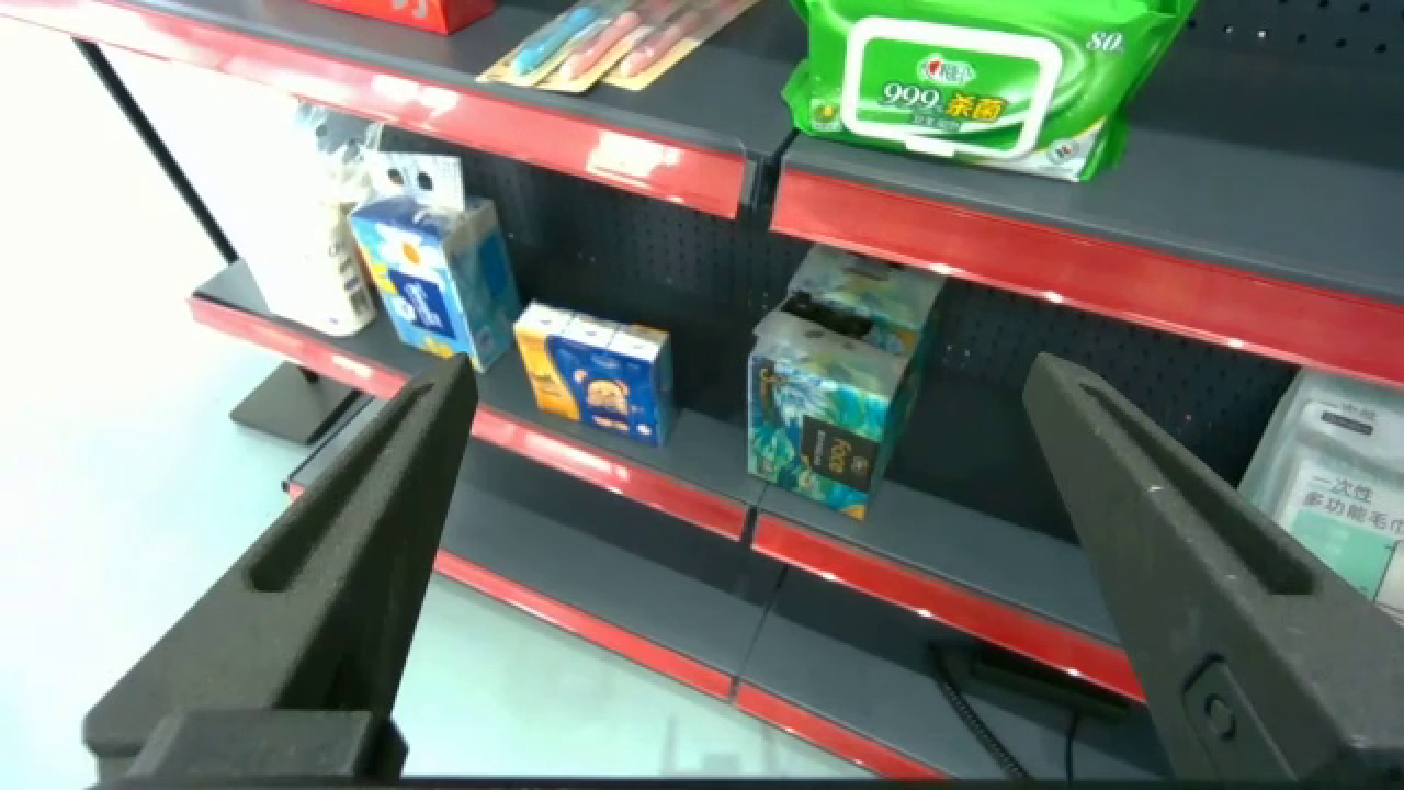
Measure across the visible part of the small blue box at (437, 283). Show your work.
Actual size ≈ 15.3 cm
Endpoints: (383, 298), (507, 264)
Size in the image = √((507 - 383)² + (298 - 264)²) = 129 px
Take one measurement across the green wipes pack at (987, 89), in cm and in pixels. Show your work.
Actual size ≈ 21.0 cm
Endpoints: (786, 89), (1135, 89)
Size in the image = 1135 - 786 = 349 px
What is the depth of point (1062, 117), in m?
0.395
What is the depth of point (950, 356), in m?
0.842
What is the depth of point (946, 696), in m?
0.956
